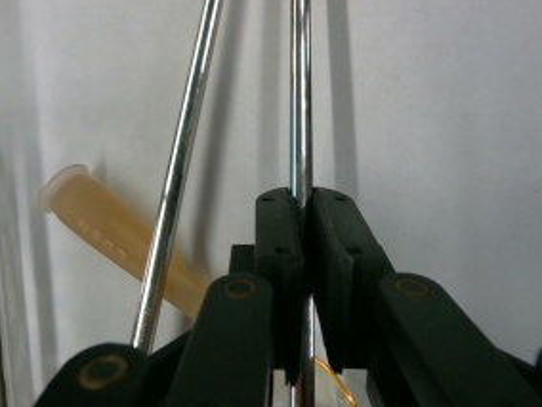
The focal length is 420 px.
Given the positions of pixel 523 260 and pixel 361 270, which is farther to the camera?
pixel 523 260

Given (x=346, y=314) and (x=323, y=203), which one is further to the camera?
(x=323, y=203)

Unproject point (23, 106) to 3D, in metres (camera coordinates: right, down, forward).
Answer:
(-0.095, -0.037, 0.156)

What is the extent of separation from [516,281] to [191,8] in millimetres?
132

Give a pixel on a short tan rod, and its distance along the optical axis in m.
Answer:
(121, 241), 0.142 m

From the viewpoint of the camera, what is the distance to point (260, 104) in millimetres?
134

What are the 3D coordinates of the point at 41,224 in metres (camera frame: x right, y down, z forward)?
(-0.089, 0.008, 0.159)

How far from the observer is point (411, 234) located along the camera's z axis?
0.126 metres

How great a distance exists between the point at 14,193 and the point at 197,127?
8.2 centimetres

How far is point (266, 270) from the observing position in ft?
0.245

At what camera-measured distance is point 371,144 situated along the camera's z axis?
0.127m

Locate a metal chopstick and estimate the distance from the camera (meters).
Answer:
(300, 86), 0.122 meters

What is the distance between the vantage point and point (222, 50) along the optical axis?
13.5cm

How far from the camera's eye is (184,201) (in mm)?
143

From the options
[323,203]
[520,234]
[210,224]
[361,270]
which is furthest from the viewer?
[210,224]

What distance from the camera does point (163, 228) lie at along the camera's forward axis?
14.2 centimetres

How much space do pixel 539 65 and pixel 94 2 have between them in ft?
0.475

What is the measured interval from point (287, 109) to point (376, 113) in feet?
0.091

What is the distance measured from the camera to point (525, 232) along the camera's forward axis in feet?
0.389
